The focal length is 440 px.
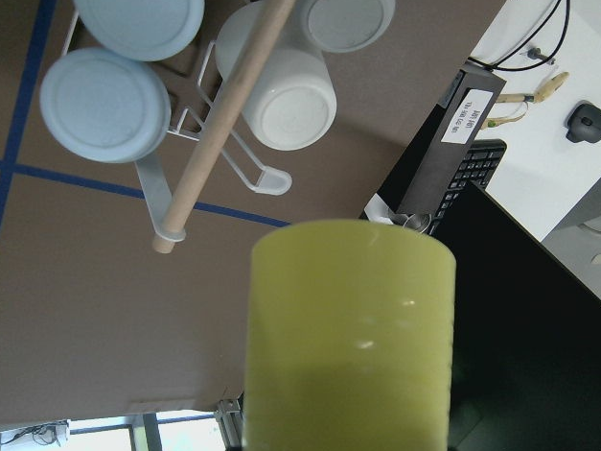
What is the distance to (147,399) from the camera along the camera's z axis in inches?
26.74

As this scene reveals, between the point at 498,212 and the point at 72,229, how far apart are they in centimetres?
48.9

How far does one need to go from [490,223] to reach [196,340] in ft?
1.408

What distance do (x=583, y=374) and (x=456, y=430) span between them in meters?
0.206

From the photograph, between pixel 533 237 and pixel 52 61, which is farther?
pixel 533 237

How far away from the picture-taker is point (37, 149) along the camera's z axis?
0.383 metres

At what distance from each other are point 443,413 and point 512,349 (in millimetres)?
462

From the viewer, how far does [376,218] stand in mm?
767

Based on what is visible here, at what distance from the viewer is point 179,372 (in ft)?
2.188

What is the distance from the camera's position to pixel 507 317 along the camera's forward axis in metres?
0.528

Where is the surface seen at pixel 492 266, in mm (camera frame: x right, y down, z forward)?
(239, 51, 553)

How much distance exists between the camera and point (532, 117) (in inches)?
30.47

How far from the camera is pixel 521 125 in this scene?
2.543 feet

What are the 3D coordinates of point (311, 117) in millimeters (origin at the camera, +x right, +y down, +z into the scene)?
(7, -68, 280)

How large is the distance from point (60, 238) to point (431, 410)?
43.2cm

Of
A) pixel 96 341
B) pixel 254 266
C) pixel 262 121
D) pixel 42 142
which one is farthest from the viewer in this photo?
pixel 96 341

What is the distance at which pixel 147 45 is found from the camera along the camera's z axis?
21.2 centimetres

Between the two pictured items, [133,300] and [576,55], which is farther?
[576,55]

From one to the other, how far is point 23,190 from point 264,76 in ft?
0.900

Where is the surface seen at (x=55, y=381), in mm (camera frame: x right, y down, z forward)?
(-318, 202, 575)

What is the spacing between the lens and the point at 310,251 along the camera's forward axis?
0.388 feet

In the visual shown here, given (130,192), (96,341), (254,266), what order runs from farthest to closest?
(96,341)
(130,192)
(254,266)

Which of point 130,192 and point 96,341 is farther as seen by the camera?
point 96,341
